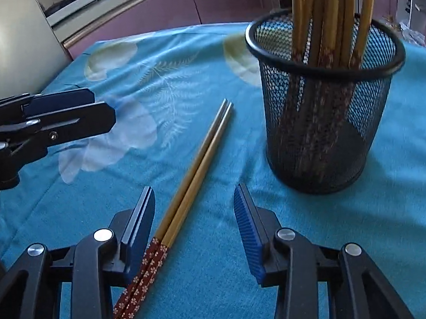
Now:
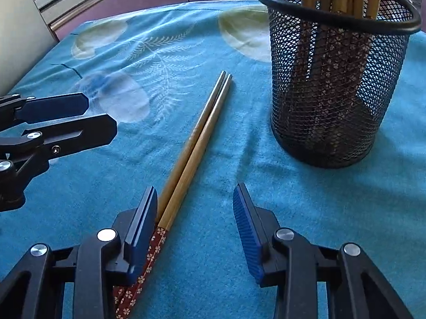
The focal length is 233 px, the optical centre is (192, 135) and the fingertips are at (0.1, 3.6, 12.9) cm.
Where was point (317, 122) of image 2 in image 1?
[304, 154]
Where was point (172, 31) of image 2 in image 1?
[179, 56]
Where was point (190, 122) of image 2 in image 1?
[193, 149]
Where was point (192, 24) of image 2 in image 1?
[197, 49]
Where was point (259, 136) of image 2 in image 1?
[254, 164]
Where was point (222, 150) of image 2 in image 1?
[220, 177]
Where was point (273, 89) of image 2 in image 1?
[266, 122]
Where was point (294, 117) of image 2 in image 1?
[284, 149]
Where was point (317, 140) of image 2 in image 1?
[304, 170]
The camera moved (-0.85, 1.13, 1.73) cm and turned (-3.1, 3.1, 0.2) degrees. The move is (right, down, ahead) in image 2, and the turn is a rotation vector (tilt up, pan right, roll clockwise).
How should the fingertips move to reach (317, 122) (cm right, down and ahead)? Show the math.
In image 1: (304, 154)
Lens distortion: too large to triangulate
Depth by eye ≈ 11.1 cm
Right of the camera ≈ 6.6 cm
Down from the camera ≈ -0.7 cm
Offset = (right, down, depth) - fingertips = (6.6, -0.7, 11.1) - (0.1, 3.6, 12.9) = (6.5, -4.3, -1.8) cm
Between the fingers? no
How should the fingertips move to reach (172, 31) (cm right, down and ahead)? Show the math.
In image 1: (179, 56)
Lens distortion: too large to triangulate
Depth by eye ≈ 29.1 cm
Right of the camera ≈ -2.7 cm
Down from the camera ≈ -14.1 cm
Offset = (right, down, depth) - fingertips = (-2.7, -14.1, 29.1) - (0.1, 3.6, 12.9) = (-2.8, -17.7, 16.2) cm
Between the fingers? no
